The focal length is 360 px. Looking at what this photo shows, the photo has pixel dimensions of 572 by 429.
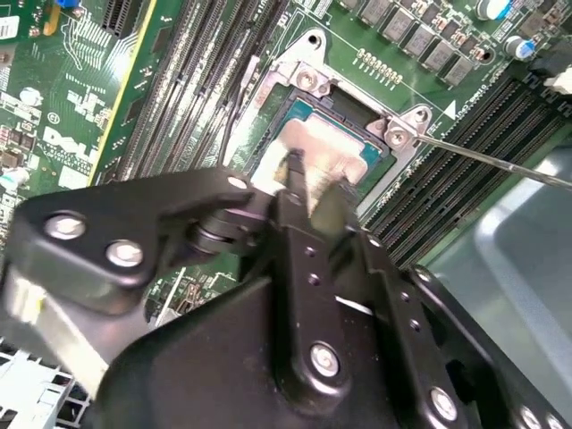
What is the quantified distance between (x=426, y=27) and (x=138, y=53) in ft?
0.340

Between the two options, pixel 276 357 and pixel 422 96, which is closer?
pixel 276 357

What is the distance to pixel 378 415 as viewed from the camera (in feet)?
0.217

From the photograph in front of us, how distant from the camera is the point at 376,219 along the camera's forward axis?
181mm

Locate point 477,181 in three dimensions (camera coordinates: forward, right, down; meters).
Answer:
(0.168, 0.092, -0.015)

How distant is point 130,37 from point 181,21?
0.93 inches

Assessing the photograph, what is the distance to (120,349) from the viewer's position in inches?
2.38

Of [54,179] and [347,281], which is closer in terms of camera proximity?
[347,281]

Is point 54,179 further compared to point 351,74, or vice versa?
point 54,179

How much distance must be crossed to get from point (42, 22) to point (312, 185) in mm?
119

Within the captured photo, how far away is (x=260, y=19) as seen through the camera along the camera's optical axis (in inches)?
5.26

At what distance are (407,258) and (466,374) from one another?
10.5 centimetres

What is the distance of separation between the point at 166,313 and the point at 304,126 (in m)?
0.151

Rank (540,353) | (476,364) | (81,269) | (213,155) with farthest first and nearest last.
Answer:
(213,155)
(540,353)
(476,364)
(81,269)

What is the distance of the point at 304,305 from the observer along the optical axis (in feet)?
0.237

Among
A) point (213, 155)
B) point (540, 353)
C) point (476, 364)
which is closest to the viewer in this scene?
point (476, 364)

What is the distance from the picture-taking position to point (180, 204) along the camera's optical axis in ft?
0.291

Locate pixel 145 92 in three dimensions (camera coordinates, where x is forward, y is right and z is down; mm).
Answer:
(141, -56, -48)

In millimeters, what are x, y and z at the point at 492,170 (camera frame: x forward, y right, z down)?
(164, 97, -20)

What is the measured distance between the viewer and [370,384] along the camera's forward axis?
71 millimetres

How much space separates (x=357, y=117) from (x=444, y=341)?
95 mm

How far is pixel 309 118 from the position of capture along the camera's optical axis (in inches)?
5.83

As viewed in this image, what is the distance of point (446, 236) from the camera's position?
0.610 feet
